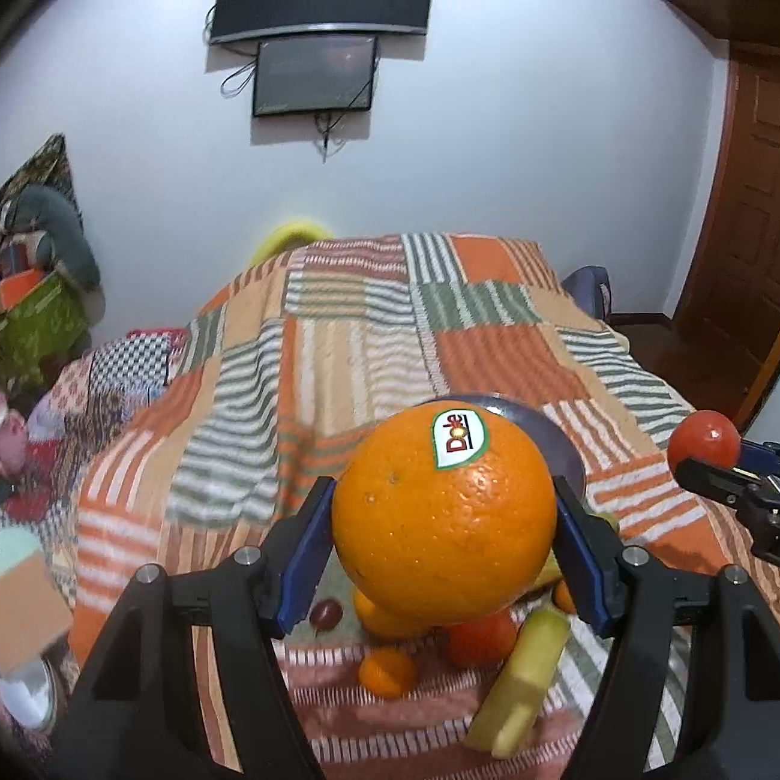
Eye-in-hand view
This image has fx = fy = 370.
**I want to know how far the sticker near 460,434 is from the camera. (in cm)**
9.2 centimeters

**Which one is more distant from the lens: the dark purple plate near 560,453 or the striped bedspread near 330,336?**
the striped bedspread

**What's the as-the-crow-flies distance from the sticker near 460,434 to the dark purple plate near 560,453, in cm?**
28.3 centimeters

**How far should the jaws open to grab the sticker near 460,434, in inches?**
0.6 inches

